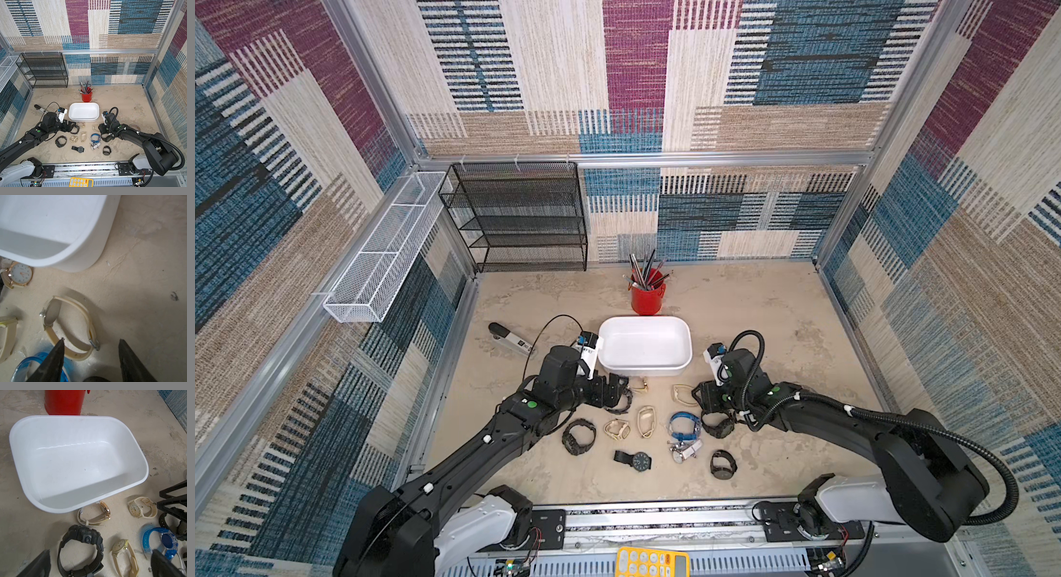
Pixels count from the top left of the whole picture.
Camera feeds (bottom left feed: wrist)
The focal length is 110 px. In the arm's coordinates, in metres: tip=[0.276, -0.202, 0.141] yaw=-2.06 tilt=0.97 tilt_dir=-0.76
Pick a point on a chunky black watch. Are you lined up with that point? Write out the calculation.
Chunky black watch: at (81, 553)
Where the gripper would land, going straight down: (75, 551)
Offset right in the image: about 0.011 m
Offset up in the image: about -0.003 m
Image right, in the arm's axes = (cos(yaw), sin(yaw)) = (cos(-2.06), sin(-2.06)) = (-0.470, -0.883)
Image up, in the arm's axes = (-sin(yaw), cos(yaw)) = (0.883, -0.470)
Move = offset right * image right + offset up * image up = 0.011 * (-0.470, -0.883) + (-0.003) * (0.883, -0.470) = (-0.008, -0.008) m
New position = tip + move = (0.276, -0.202) + (-0.008, -0.008) = (0.268, -0.210) m
Length of the move = sqrt((-0.008)^2 + (-0.008)^2) = 0.011 m
Lined up (within 0.02 m)? 0.011 < 0.02, so yes
